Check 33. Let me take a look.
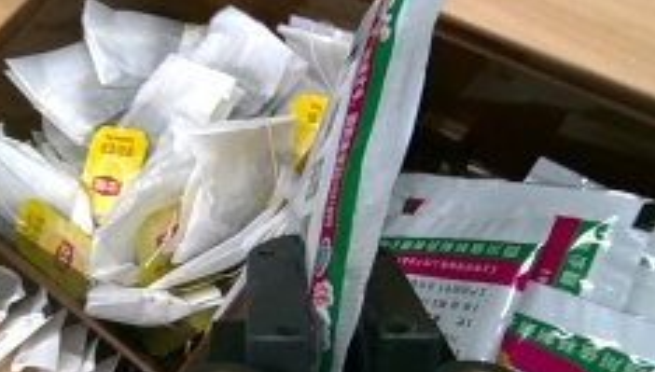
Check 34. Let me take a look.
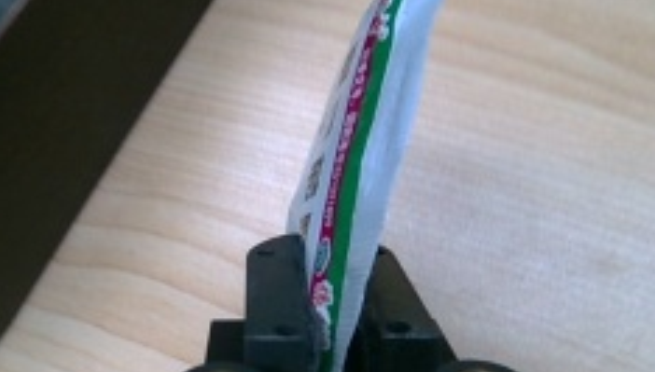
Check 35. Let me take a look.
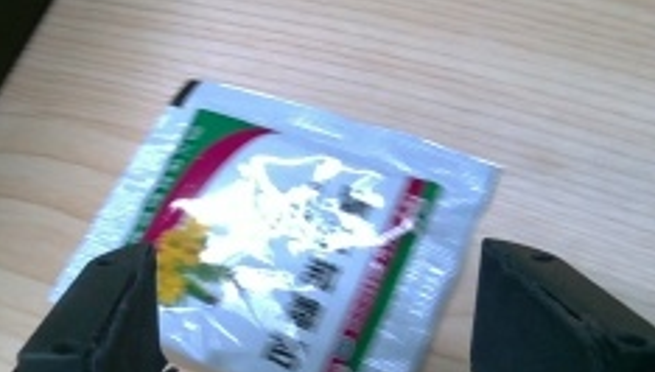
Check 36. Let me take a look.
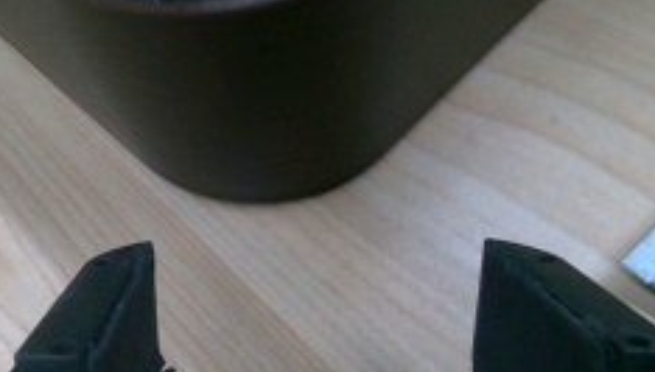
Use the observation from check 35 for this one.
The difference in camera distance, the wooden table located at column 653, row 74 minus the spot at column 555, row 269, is 0.062 m.
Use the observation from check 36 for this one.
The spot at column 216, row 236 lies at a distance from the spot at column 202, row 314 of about 0.019 m.
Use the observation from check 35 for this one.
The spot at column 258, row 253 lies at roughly 0.134 m from the camera.
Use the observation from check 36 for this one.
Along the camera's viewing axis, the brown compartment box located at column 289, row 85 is 0.107 m out.
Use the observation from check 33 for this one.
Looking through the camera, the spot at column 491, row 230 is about 0.175 m away.
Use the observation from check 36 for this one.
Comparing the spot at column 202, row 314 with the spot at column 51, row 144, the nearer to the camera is the spot at column 202, row 314.
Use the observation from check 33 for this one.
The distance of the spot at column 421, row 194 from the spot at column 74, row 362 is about 0.121 m.
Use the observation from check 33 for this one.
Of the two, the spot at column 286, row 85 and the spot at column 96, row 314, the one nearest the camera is the spot at column 96, row 314.
